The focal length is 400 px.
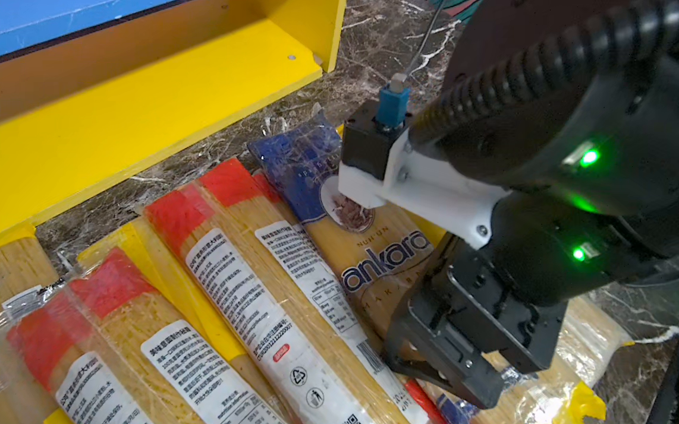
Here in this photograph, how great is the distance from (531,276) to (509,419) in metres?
0.107

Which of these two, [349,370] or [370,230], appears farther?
[370,230]

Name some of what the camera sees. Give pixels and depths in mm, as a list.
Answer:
- red-ended packs [249,405]: 208 mm

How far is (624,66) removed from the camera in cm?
9.4

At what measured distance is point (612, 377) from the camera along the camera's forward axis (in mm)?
328

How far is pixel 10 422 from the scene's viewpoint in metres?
0.208

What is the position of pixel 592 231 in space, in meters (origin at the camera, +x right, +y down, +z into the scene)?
(0.100, 0.008, 0.166)

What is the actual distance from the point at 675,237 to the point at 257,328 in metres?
0.205

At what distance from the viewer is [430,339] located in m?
0.193

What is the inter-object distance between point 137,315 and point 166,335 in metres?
0.022

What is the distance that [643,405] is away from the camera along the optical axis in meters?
0.317

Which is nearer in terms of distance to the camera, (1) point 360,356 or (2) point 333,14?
(1) point 360,356

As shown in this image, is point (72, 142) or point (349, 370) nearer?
point (349, 370)

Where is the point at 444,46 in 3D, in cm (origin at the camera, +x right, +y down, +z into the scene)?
(14.5, -21.5, 60.5)

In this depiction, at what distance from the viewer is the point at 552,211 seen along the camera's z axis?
175mm

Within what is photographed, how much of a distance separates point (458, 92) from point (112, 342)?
20.9 cm

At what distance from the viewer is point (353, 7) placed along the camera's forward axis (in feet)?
2.073

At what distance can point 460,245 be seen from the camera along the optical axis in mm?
199
